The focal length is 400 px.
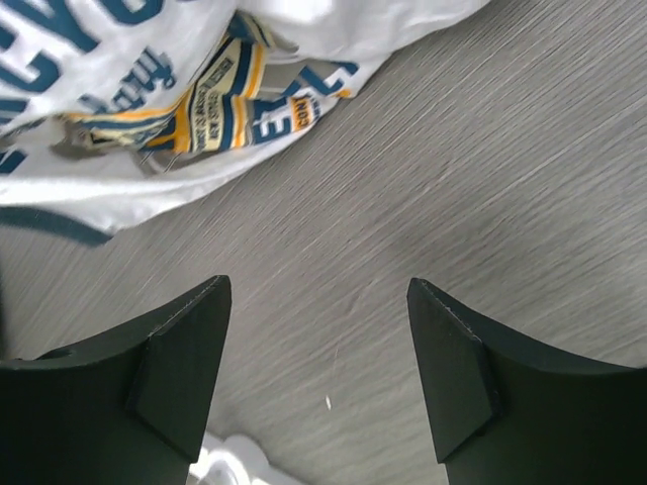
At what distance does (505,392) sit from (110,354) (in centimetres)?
7.5

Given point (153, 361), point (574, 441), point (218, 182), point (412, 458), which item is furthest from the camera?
point (218, 182)

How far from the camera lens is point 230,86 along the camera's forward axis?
0.774 feet

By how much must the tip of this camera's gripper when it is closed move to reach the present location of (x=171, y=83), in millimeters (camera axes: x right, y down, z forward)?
(-64, -87, 21)

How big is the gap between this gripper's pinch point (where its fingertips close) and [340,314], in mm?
142

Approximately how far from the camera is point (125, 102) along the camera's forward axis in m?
0.17

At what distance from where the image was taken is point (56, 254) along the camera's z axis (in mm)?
508

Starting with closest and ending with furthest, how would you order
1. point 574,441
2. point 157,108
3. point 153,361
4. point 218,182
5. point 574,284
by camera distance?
point 574,441
point 153,361
point 157,108
point 574,284
point 218,182

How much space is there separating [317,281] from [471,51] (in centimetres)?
18.1

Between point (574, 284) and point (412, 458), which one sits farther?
point (412, 458)

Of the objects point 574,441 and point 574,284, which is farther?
point 574,284

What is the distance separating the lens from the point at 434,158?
247 millimetres

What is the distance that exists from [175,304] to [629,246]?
0.21m

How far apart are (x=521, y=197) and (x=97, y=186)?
0.23 metres

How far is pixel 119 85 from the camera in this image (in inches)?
6.15

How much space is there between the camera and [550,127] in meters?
0.21

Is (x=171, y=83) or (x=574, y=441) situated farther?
(x=171, y=83)

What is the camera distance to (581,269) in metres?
0.21

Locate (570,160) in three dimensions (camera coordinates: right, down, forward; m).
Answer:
(0.131, -0.044, 0.209)

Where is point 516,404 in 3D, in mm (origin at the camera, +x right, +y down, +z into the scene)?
(33, 28, 68)

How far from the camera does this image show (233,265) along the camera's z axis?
1.120 feet

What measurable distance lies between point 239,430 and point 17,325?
446 millimetres

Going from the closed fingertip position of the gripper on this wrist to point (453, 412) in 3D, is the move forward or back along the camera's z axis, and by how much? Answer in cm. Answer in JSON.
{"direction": "back", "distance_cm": 5.0}

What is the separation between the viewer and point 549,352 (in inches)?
3.28

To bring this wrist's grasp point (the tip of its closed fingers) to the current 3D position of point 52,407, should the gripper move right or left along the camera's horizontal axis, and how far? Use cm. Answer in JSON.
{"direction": "left", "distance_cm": 3.5}

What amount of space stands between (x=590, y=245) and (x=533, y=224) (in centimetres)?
2.9

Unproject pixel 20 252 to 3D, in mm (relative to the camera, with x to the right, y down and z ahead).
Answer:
(-438, 14, 564)
